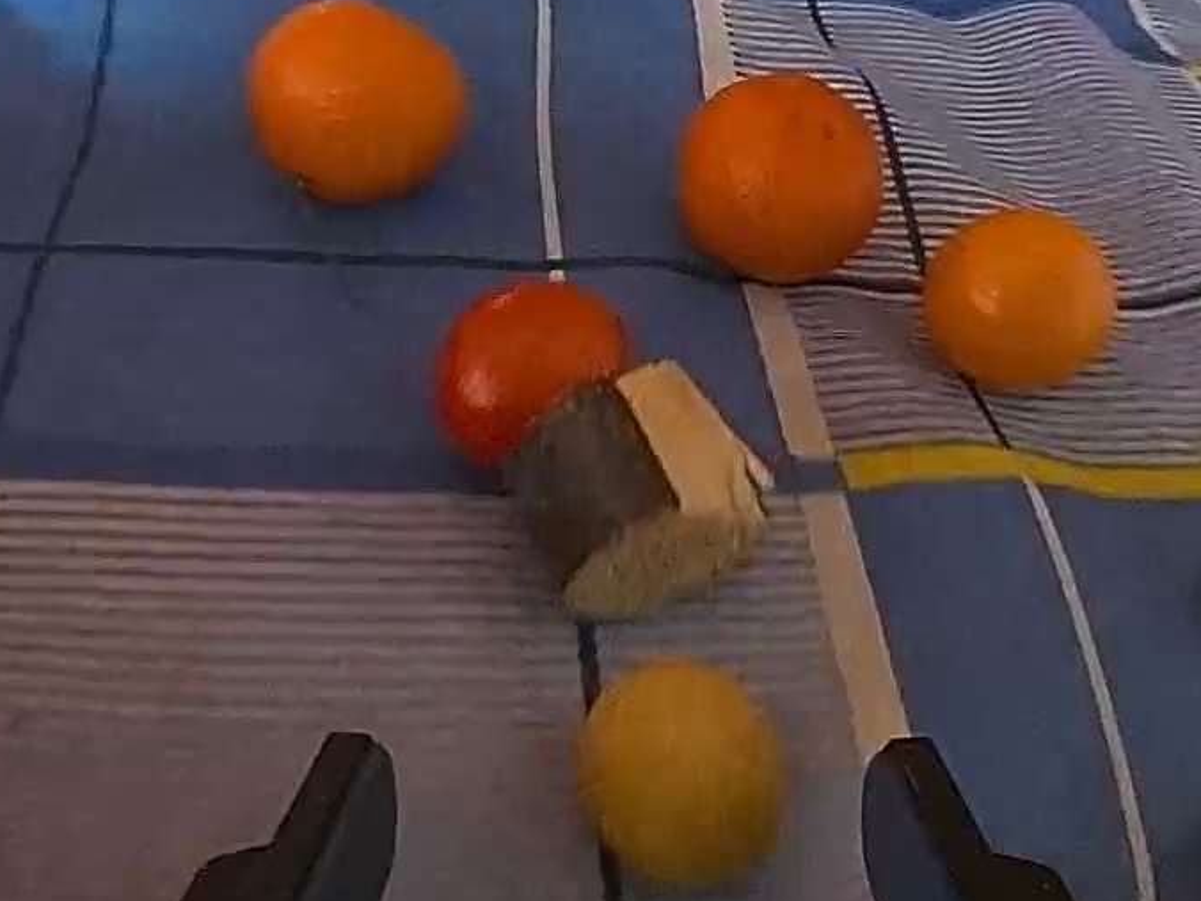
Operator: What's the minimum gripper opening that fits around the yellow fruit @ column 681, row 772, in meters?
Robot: about 0.025 m
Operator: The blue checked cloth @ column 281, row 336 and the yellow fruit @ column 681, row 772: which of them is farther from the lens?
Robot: the blue checked cloth
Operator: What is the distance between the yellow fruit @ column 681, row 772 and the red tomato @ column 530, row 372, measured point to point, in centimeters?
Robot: about 6.1 cm
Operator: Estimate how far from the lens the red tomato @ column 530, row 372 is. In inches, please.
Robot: about 6.1 in
